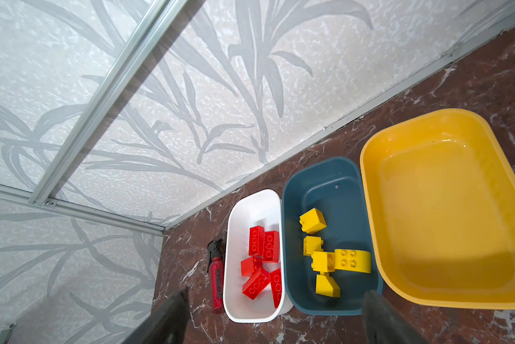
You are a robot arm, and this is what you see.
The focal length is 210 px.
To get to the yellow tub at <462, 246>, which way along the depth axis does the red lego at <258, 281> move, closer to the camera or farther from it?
closer
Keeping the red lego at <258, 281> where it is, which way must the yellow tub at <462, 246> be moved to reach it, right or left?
left
